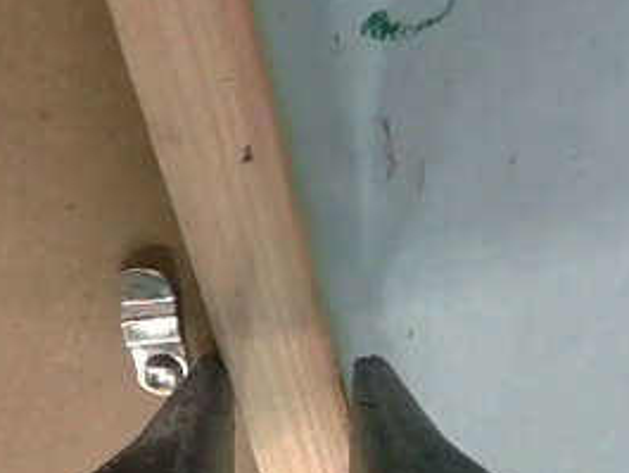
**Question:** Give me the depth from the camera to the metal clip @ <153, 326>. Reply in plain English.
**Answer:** About 146 mm from the camera.

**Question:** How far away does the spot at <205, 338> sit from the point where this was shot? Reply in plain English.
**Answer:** Maybe 149 mm.

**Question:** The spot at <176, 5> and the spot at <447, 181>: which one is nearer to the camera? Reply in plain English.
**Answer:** Pretty sure it's the spot at <176, 5>.

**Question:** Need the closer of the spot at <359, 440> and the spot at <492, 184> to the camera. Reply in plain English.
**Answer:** The closer one is the spot at <359, 440>.

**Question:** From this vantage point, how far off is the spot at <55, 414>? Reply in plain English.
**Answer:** Maybe 154 mm.

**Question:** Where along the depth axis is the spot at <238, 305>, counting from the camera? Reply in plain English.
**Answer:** Its depth is about 133 mm.

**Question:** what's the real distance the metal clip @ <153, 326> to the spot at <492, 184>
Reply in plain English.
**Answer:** Approximately 53 mm.

